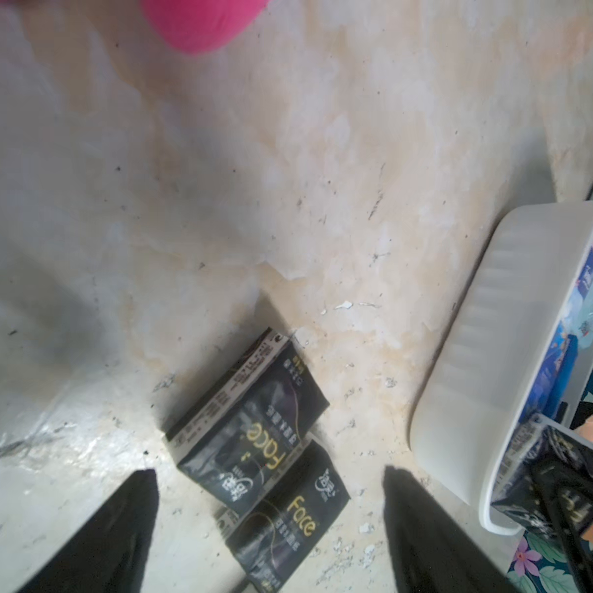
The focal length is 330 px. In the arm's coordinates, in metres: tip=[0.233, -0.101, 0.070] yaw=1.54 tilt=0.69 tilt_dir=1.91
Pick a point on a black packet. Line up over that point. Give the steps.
Black packet: at (233, 439)
Where the gripper would land: (213, 419)
Gap right in the image ≈ 0.006 m
Gap up in the image ≈ -0.009 m
Image right, in the arm's axes = (cos(yaw), sin(yaw)) = (cos(1.54), sin(1.54)) = (0.031, 1.000)
Image up, in the arm's axes = (-sin(yaw), cos(yaw)) = (-1.000, 0.031)
Move = gap right × image right + gap up × image up = 0.006 × (0.031, 1.000) + (-0.009) × (-1.000, 0.031) = (0.009, 0.006) m
Goal = tip + move = (0.233, -0.101) + (0.009, 0.006) = (0.242, -0.095) m
Distance to move = √(0.009² + 0.006²) = 0.011 m
Lined up before the move (within 0.02 m)? 0.011 < 0.02, so yes
